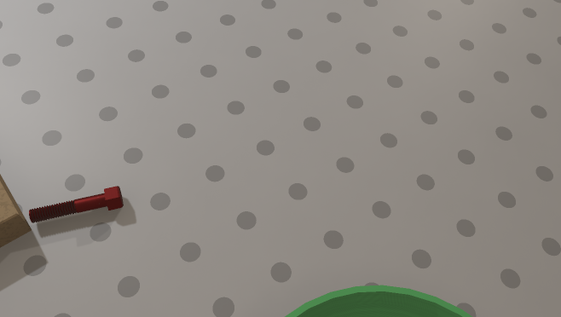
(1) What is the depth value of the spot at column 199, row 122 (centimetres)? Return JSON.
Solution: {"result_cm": 32.7}
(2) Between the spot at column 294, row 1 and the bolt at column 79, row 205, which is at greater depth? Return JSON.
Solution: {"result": "spot at column 294, row 1"}
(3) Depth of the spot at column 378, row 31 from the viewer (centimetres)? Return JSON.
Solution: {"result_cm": 38.4}
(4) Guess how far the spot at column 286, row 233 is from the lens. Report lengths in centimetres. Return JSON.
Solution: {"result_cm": 29.2}
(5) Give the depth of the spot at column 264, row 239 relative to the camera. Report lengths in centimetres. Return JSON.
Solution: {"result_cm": 28.9}
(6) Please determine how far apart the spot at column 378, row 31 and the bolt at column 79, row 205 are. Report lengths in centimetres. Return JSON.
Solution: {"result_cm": 24.5}
